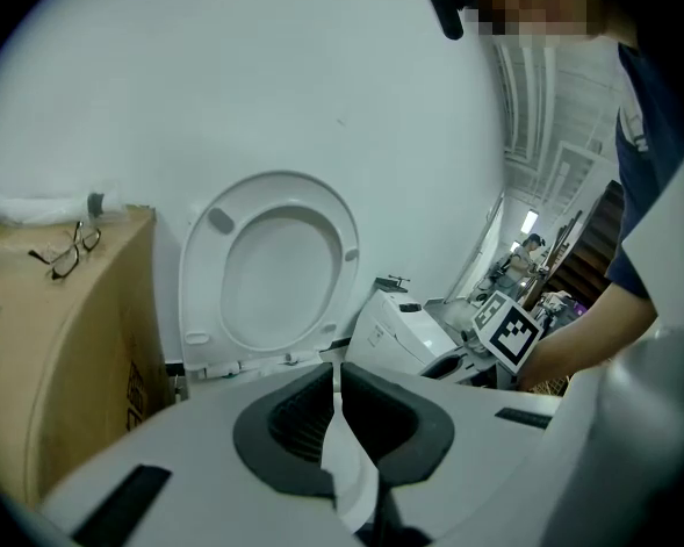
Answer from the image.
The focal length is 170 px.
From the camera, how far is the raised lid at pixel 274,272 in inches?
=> 12.1
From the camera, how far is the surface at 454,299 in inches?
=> 119.5
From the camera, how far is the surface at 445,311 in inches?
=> 109.1
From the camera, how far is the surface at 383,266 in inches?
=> 38.3
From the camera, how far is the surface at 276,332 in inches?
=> 14.2
